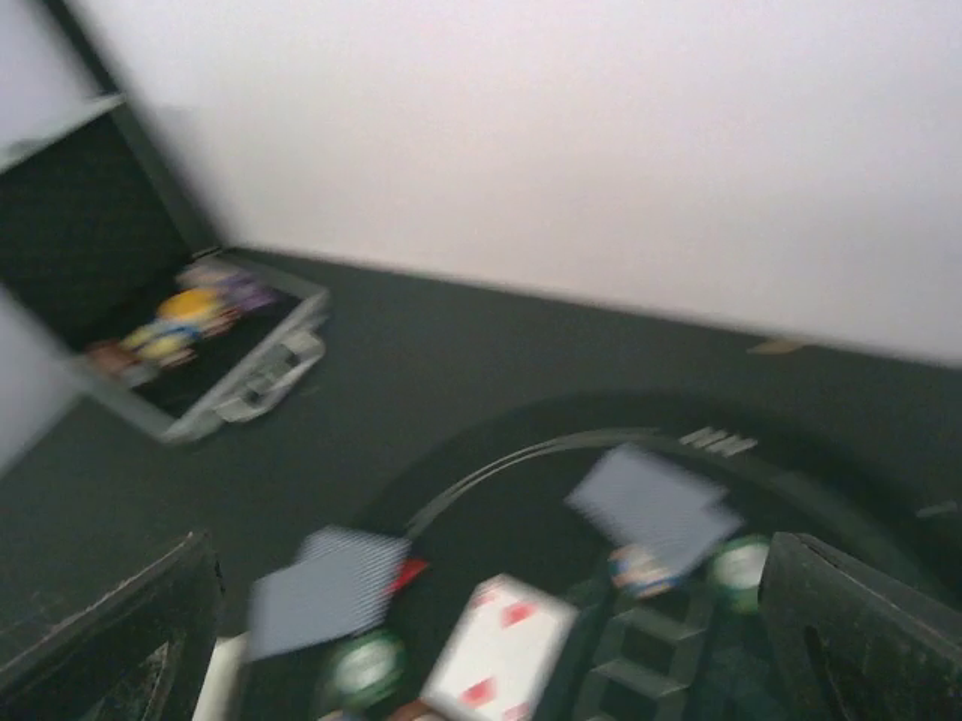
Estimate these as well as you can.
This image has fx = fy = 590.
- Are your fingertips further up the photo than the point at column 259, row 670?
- Yes.
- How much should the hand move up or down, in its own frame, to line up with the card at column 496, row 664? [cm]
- The gripper should go 27.5 centimeters down.
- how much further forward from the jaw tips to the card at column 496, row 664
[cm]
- 18.8 centimeters ahead.
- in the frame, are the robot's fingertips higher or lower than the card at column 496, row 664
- In the frame, the robot's fingertips appear higher than the card at column 496, row 664.
